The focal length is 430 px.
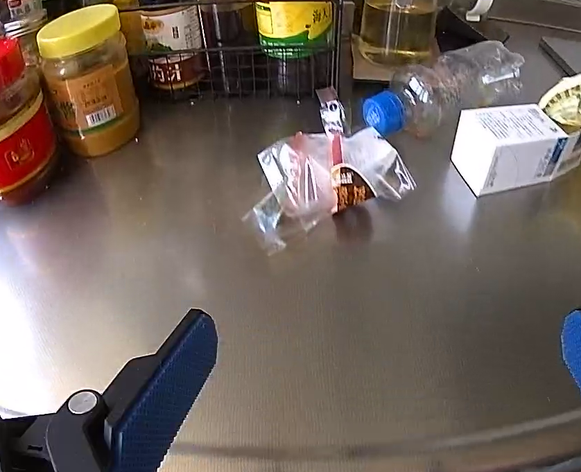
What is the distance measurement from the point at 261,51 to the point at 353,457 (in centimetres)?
30.2

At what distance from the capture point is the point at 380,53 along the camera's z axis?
0.388m

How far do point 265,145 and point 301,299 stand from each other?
14.0 centimetres

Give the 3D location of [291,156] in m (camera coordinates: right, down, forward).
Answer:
(0.000, -0.048, 0.260)

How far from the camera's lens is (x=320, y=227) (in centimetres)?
26.3

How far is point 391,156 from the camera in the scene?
24.9cm

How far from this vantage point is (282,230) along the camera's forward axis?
263 mm

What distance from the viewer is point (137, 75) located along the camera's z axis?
35.0 centimetres

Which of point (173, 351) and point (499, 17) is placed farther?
point (499, 17)

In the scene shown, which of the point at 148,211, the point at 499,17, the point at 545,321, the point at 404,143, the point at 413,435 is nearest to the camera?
the point at 413,435

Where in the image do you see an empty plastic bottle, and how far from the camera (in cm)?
(441, 86), 27.9 cm

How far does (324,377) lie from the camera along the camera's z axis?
0.198 meters

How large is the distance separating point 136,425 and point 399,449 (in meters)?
0.135

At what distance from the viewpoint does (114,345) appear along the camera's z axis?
0.215 metres

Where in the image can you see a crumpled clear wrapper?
[333,179]

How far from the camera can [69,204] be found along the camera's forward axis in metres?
0.291

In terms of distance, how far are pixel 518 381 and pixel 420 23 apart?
33.1 cm

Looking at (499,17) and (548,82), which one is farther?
(499,17)

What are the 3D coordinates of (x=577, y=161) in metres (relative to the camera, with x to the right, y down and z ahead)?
(0.224, -0.057, 0.278)

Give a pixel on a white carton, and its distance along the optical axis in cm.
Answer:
[514,152], 24.5 cm
